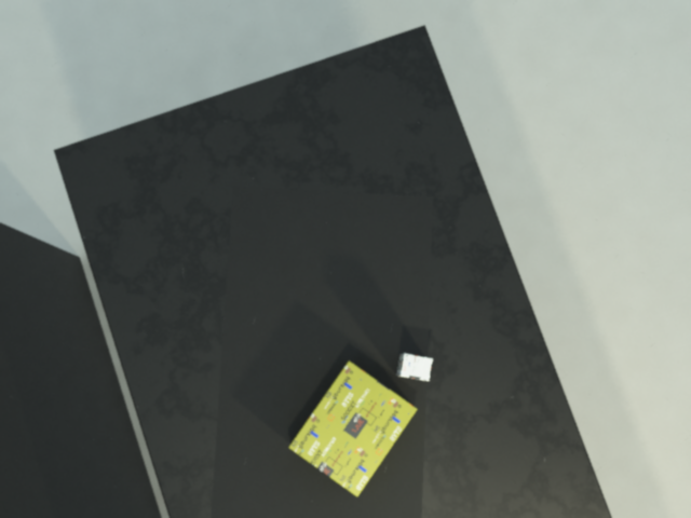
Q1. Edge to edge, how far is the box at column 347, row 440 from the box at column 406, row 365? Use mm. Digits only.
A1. 20

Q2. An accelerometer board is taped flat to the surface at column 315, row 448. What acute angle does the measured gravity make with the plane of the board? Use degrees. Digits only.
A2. 90

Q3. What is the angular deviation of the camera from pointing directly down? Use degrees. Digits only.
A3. 7

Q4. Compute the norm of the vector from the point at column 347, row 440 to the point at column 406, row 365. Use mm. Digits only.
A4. 113

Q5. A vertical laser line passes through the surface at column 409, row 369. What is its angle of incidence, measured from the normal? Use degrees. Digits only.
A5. 0

